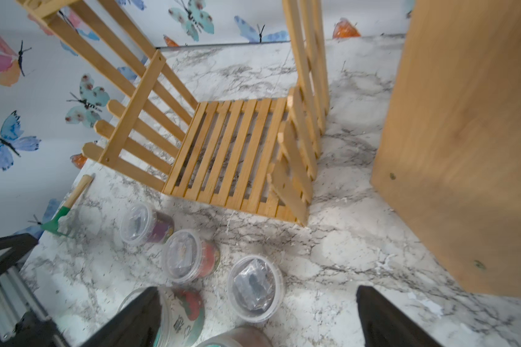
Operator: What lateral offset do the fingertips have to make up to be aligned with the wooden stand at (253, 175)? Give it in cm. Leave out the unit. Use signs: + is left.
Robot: +0.3
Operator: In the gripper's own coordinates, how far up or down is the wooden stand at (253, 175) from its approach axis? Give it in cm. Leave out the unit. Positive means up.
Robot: -6.5
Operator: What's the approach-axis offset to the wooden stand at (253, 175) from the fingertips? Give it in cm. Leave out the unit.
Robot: 27.0
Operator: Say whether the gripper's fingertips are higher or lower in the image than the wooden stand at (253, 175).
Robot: lower
